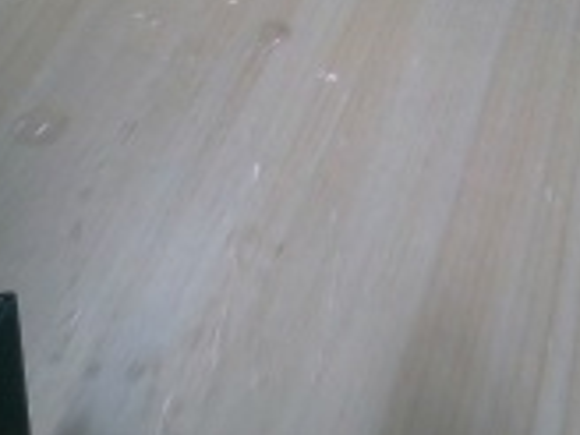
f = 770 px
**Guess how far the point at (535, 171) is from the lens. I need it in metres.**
The depth is 0.145m.

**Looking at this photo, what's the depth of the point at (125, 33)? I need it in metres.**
It's 0.153m away.

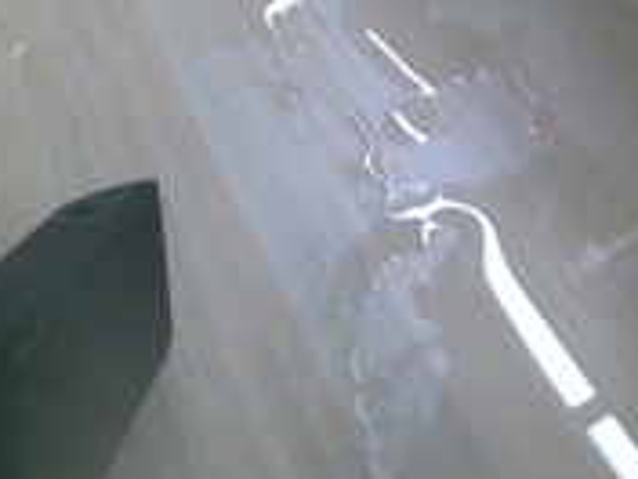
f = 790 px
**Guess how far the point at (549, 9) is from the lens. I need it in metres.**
The depth is 0.152m.

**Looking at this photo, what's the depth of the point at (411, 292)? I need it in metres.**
It's 0.128m away.

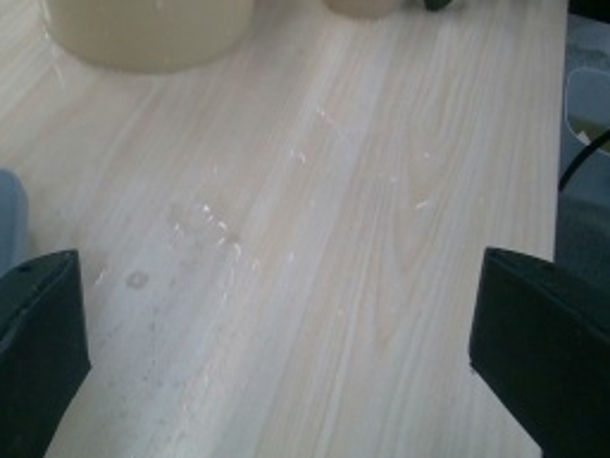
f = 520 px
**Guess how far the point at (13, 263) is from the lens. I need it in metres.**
The depth is 0.187m.

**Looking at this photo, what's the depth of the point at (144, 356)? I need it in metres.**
It's 0.206m away.

